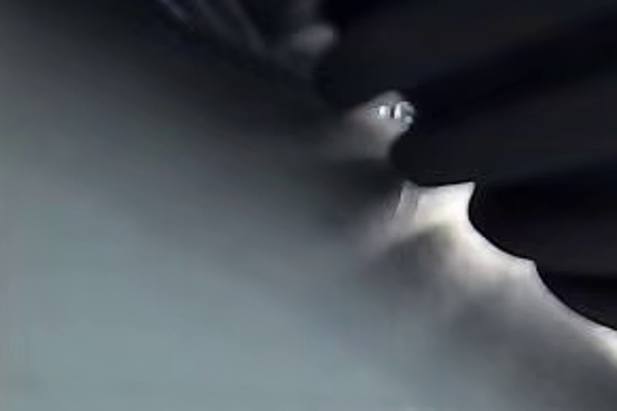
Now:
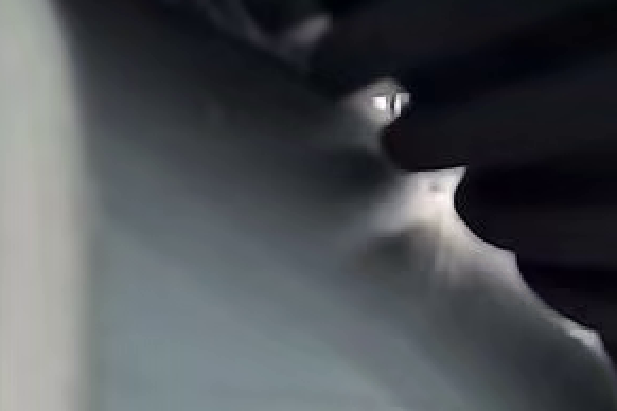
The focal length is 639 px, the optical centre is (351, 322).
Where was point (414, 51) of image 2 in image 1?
on the gripper
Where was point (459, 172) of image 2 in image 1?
on the gripper
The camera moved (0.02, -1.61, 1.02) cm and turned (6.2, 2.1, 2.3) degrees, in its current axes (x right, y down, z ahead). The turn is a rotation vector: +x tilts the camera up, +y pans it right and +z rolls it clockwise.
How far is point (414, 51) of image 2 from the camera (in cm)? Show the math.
Match in image 1: it moves with the camera, so can't triangulate
Estimated depth ~ 5.7 cm
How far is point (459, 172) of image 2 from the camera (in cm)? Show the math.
Match in image 1: it moves with the camera, so can't triangulate
Estimated depth ~ 6.7 cm
